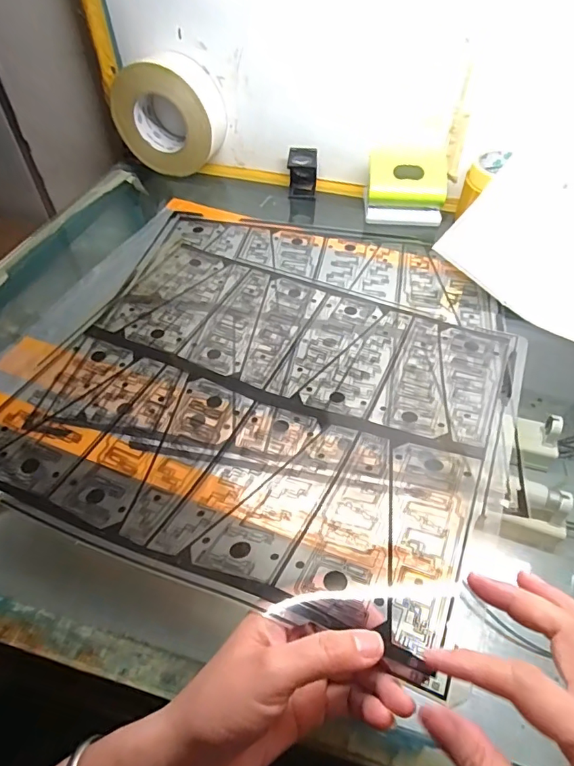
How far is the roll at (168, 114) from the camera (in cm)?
64.5
